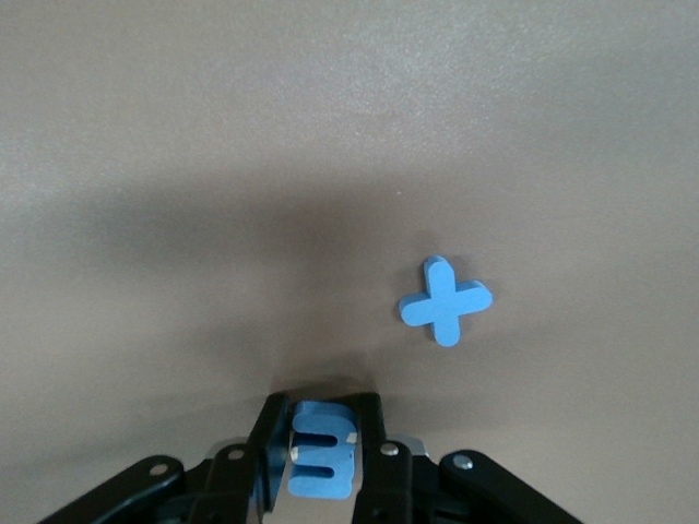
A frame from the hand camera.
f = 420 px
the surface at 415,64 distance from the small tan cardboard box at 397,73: not in this picture
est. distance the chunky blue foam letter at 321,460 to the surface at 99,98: 140 millimeters
